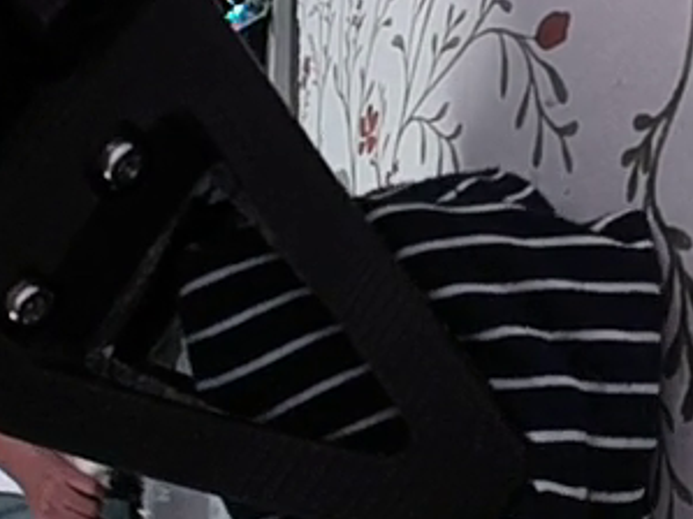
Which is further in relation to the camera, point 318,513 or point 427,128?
point 427,128

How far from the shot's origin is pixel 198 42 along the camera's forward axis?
0.093 metres

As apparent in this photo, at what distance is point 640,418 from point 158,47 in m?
0.078

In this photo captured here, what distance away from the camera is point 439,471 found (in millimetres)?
93

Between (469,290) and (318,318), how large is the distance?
0.021 m

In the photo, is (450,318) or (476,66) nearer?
(450,318)

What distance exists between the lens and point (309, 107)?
29.8 cm

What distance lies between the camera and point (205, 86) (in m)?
0.093

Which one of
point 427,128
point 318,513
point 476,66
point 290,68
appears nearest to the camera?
point 318,513

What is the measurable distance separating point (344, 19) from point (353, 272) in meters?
0.196

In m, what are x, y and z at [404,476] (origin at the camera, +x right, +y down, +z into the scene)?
(0.007, 0.026, 0.093)

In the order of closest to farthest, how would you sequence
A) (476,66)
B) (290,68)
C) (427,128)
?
1. (476,66)
2. (427,128)
3. (290,68)

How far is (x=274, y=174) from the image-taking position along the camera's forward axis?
93 millimetres

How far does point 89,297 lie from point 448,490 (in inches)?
2.01

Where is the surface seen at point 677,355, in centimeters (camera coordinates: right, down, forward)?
(4.4, 1.3, 9.8)

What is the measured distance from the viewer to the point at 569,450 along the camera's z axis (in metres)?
0.097

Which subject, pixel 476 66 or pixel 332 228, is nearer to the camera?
pixel 332 228

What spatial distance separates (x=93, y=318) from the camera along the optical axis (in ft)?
0.330

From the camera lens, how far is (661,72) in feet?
0.352

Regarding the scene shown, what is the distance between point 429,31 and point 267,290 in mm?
109

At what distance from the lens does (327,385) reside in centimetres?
10.4

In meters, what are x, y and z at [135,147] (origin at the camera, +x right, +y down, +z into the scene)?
(-0.026, -0.014, 0.095)

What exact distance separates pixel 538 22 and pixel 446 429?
85 millimetres
